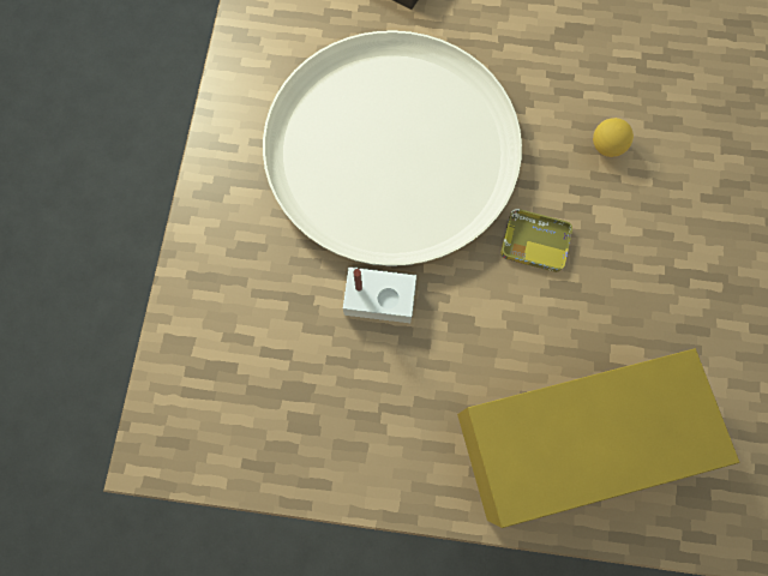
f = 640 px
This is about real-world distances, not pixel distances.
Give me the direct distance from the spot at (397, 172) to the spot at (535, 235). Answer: 15.8 cm
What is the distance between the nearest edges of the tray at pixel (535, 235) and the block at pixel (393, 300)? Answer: 9.3 cm
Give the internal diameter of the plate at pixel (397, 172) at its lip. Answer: 26.3 cm
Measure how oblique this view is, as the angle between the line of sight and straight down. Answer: 15°
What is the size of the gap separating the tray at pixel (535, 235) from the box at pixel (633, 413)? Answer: 11.2 cm
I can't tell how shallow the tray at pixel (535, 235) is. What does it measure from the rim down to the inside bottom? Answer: 0.8 cm
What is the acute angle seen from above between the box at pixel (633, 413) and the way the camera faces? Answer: 75°
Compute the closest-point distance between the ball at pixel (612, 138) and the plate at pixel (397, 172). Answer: 7.8 cm
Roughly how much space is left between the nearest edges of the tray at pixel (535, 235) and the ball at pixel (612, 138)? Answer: 8.4 cm
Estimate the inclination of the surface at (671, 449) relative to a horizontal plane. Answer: 0°
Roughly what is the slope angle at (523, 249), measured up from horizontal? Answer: 0°
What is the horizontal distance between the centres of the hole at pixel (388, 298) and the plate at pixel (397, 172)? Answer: 16.8 cm
